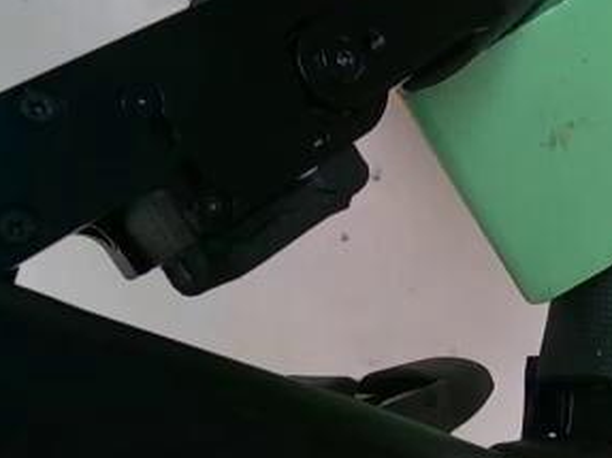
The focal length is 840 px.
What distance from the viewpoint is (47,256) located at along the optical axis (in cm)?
28.9

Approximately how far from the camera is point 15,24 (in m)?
0.26

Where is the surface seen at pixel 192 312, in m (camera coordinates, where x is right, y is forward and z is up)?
(-0.039, 0.307, -0.030)

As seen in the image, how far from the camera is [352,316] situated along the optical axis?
12.68 inches

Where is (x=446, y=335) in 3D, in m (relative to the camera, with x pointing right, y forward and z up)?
(0.057, 0.334, -0.043)

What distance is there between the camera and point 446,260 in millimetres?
321

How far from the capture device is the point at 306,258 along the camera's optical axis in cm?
30.8

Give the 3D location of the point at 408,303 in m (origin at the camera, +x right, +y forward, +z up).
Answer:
(0.040, 0.325, -0.029)

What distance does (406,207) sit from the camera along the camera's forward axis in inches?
12.15

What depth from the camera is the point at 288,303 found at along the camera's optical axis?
31.5 centimetres

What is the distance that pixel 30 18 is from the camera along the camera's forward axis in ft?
0.85

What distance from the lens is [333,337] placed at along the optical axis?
1.062ft
